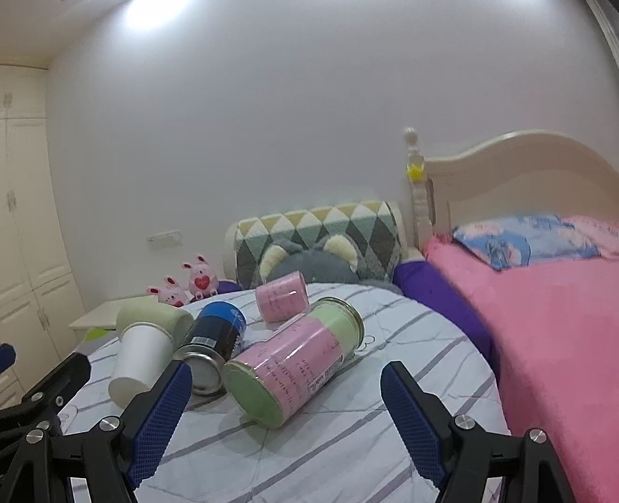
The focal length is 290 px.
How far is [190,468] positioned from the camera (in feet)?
0.523

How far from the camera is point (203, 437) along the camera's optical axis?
0.637 feet

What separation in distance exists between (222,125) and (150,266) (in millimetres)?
876

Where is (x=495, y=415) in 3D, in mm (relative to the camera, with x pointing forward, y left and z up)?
(172, -157, -125)

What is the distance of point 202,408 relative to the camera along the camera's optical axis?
0.764 ft

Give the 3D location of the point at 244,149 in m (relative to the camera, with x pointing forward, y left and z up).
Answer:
(1.266, 0.289, 0.478)

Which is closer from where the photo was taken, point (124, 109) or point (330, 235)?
point (330, 235)

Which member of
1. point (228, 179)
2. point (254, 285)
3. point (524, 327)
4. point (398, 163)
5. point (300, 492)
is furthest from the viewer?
point (228, 179)

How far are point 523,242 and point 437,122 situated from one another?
0.630 meters

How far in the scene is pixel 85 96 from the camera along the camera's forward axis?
1.262 m

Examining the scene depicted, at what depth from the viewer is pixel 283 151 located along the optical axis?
1250 millimetres

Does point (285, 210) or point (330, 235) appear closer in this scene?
point (330, 235)

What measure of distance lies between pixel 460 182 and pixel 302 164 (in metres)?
0.707

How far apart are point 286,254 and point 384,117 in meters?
0.747

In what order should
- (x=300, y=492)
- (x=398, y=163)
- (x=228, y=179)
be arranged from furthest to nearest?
(x=228, y=179) → (x=398, y=163) → (x=300, y=492)

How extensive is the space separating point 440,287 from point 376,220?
1.396 feet

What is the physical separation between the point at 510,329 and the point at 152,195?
5.306 feet

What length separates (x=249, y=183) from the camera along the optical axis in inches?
51.20

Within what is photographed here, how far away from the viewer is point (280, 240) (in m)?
1.125

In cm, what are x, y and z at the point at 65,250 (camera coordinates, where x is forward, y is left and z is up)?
(154.5, 174.7, 7.8)

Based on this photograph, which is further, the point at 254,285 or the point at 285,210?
the point at 285,210

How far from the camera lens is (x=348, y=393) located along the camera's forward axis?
23.2 centimetres

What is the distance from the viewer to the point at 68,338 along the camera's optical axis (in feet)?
4.695
